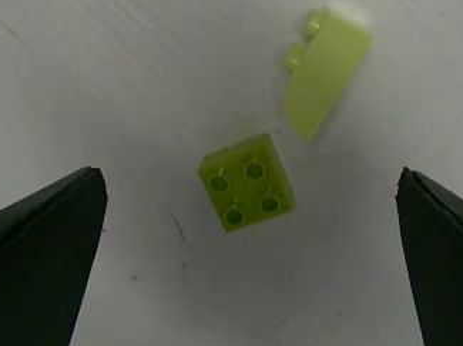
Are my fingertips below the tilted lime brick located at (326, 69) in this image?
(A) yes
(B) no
(A) yes
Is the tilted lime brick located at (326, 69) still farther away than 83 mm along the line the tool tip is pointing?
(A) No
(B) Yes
(A) No
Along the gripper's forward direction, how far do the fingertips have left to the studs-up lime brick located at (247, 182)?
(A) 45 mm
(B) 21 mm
(A) 45 mm
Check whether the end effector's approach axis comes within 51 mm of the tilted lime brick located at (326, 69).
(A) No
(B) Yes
(B) Yes
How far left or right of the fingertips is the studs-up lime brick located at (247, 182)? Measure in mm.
left by 5 mm
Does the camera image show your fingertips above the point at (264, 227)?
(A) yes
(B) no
(A) yes
